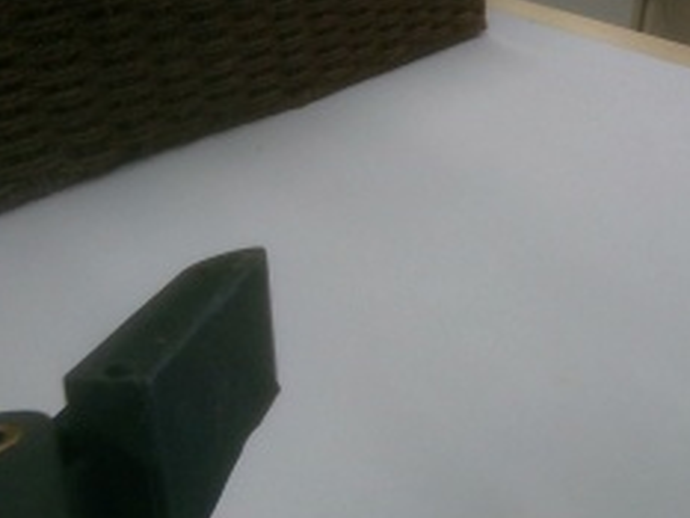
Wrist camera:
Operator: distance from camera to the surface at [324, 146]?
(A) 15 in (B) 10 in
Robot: (A)
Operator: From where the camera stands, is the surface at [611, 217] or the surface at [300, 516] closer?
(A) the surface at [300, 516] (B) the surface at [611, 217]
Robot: (A)
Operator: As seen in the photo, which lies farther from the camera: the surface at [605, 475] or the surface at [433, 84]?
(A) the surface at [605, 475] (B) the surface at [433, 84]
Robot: (B)
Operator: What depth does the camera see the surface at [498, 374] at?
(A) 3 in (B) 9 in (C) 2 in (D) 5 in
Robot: (B)
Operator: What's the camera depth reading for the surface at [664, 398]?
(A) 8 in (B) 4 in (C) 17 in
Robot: (A)
